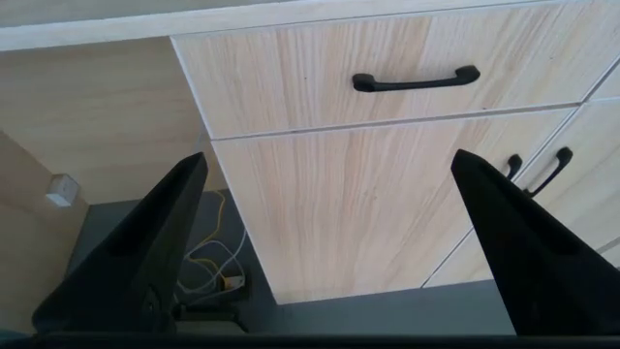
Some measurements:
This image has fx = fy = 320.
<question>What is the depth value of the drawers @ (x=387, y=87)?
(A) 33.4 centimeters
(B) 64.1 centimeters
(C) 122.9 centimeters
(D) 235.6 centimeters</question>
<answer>(A) 33.4 centimeters</answer>
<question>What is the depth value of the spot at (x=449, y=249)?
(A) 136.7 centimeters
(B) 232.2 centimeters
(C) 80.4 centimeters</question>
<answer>(C) 80.4 centimeters</answer>
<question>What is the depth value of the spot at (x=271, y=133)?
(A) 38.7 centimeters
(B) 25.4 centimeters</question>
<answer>(A) 38.7 centimeters</answer>
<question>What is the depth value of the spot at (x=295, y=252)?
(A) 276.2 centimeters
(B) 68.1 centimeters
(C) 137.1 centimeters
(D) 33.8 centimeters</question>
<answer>(B) 68.1 centimeters</answer>
